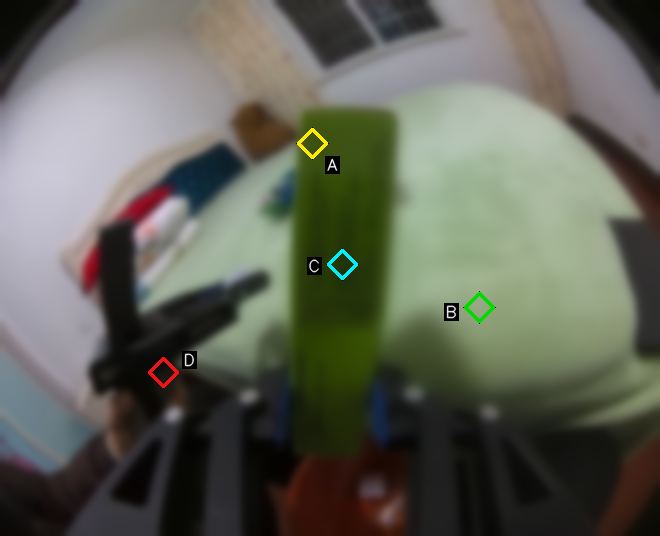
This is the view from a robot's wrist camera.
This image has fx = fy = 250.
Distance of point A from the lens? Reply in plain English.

It's roughly 0.069 m from the lens.

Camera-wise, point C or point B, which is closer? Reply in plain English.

Point C is closest.

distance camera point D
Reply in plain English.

Looks like 0.155 m.

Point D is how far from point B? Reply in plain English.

About 0.236 m apart.

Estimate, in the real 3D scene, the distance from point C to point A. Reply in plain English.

Around 0.040 m.

